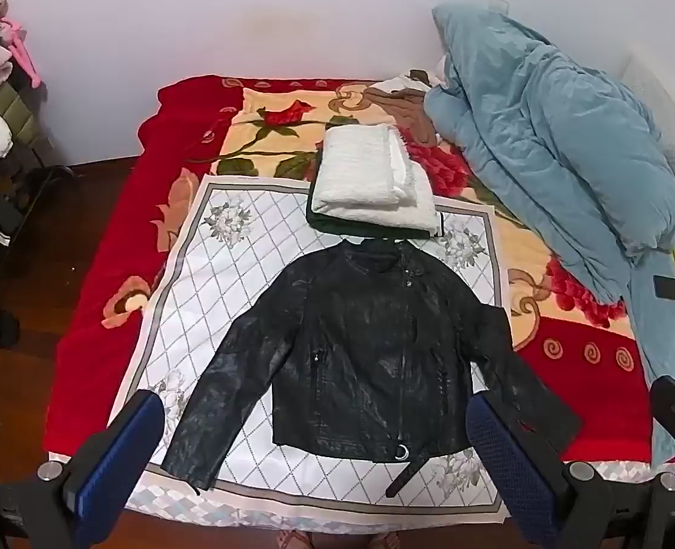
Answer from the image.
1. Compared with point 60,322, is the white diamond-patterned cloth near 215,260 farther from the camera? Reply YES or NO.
NO
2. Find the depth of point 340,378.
about 71.0 centimeters
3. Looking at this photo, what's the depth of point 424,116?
about 115.4 centimeters
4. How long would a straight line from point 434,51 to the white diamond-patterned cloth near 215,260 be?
about 112.2 centimeters
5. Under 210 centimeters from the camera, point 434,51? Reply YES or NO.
YES
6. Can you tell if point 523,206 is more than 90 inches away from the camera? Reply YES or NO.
NO
